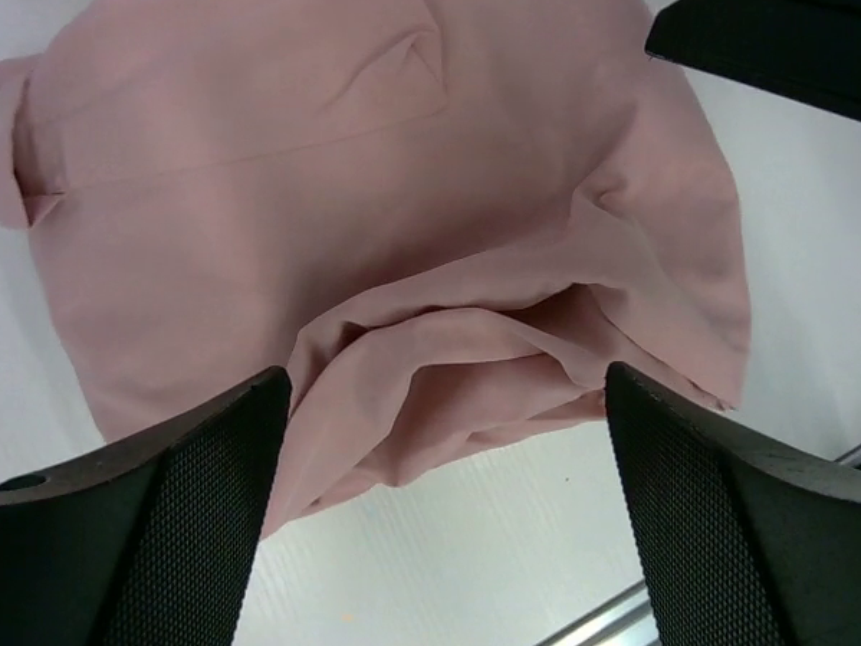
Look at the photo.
Say whether the arm needs to shift left or right to align with the fabric located at (x=419, y=184). Answer in JSON.

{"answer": "left"}

Along the approach axis only, how far from the fingertips to the fabric located at (x=419, y=184) (mm)? Answer in JSON.

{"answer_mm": 120}

